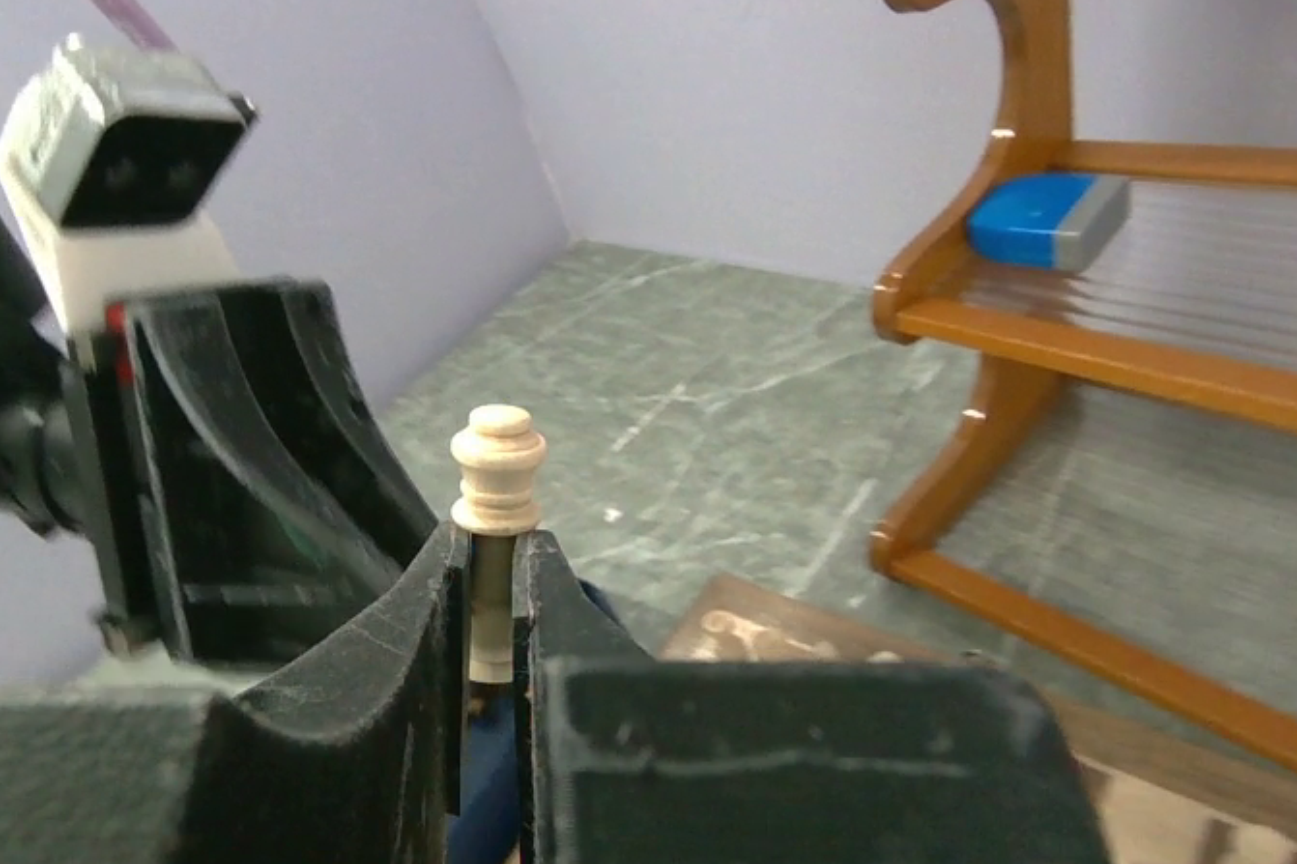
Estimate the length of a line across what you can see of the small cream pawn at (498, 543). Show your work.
True span: about 5.0 cm
Edge pixels: (498, 404), (498, 685)
Span in pixels = 685 - 404 = 281 px
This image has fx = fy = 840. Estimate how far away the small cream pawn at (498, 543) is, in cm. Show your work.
Distance = focal length * true span / span in pixels = 840 * 5.0 / 281 = 14.9 cm
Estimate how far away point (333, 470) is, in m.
0.230
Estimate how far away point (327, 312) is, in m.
0.243
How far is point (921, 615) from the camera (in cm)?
43.9
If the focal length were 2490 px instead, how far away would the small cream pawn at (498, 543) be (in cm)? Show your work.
Distance = focal length * true span / span in pixels = 2490 * 5.0 / 281 = 44.3 cm
